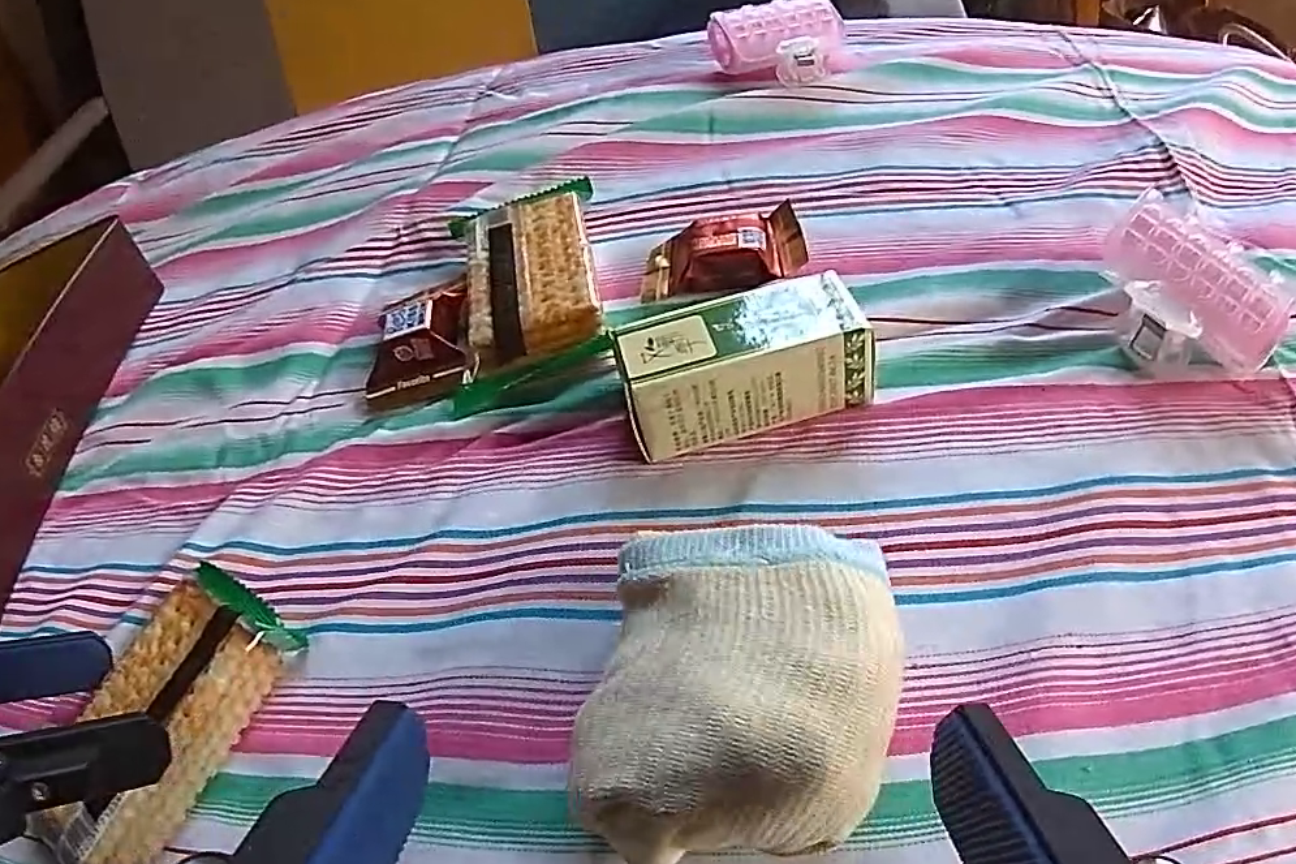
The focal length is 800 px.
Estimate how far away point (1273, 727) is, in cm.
15.1
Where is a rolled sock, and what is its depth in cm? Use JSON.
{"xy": [739, 706], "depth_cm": 12.3}
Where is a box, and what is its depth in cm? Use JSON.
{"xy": [14, 415], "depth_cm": 25.9}
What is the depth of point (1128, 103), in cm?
32.9
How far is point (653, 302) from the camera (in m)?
0.280
